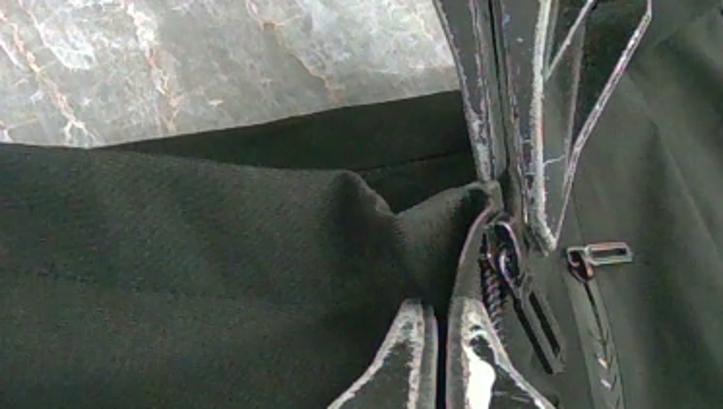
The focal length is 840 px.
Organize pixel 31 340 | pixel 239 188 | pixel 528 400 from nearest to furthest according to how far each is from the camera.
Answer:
pixel 528 400, pixel 31 340, pixel 239 188

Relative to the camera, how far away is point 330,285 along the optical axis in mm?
284

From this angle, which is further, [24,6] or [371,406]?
[24,6]

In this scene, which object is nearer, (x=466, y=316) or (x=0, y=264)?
(x=466, y=316)

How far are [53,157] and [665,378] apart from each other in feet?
0.742

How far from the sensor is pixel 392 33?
13.99 inches

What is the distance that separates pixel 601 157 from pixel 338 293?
0.404ft

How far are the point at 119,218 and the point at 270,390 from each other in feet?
0.244

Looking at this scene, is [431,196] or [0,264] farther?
[431,196]

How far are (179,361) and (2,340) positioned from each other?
51 millimetres

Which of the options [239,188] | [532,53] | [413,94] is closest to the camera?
[532,53]

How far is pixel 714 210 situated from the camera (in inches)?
13.01

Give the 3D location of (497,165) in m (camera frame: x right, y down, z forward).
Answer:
(0.030, -0.008, 0.179)

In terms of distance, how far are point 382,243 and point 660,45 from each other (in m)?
0.165

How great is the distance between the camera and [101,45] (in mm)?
316

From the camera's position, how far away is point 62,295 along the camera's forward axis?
26.9cm

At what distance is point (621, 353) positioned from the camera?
30.0 centimetres

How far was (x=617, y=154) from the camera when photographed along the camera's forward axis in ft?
1.079

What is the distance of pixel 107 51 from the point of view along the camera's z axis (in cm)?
31.6

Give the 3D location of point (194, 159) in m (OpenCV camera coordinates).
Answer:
(-0.055, -0.015, 0.292)

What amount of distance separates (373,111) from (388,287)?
7.8 centimetres

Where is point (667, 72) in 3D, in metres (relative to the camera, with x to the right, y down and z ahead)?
(0.134, -0.057, 0.353)

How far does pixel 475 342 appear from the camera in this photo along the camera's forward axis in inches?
4.70
